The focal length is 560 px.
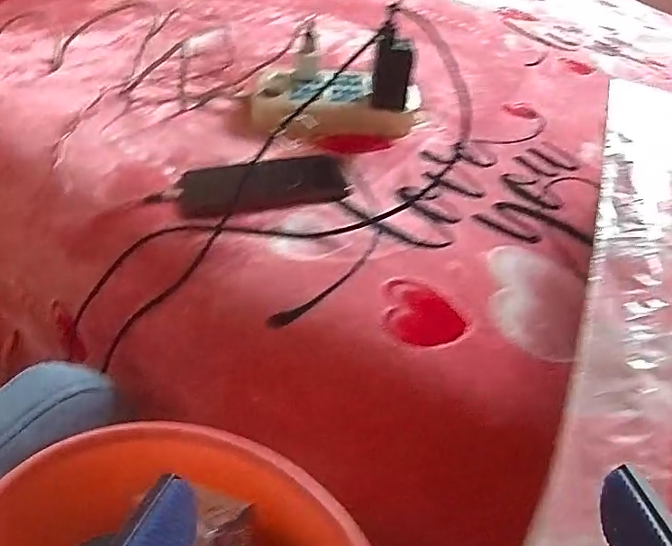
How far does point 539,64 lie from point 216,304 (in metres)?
0.60

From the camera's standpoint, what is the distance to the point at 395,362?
1.013ft

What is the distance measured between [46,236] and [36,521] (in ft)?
0.93

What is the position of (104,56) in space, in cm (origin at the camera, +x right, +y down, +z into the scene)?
(-33.5, -31.3, 70.2)

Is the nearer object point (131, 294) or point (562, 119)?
point (131, 294)

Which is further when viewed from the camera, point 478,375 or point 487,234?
point 487,234

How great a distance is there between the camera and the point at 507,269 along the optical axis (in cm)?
37.9

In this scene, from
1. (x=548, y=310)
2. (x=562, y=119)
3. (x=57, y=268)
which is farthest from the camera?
(x=562, y=119)

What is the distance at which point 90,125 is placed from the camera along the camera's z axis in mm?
530

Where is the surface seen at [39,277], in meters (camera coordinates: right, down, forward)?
(-0.263, -0.002, 0.439)

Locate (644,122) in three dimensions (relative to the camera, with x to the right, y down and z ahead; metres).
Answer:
(0.254, -0.134, 0.402)

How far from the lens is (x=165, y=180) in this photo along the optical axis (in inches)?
17.96

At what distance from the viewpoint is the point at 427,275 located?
0.36 meters

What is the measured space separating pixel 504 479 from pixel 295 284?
178mm

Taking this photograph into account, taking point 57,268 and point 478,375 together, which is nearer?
point 478,375

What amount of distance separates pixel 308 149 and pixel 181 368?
0.816ft

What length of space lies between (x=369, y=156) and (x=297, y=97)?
107 millimetres

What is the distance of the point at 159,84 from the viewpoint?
0.61 m

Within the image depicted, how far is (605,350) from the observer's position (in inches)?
8.61

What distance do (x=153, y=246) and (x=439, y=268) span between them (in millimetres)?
210

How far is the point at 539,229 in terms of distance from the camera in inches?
16.69

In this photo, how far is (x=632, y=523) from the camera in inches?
3.34

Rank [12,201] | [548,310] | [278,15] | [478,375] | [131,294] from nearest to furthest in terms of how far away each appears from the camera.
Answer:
[478,375]
[548,310]
[131,294]
[12,201]
[278,15]
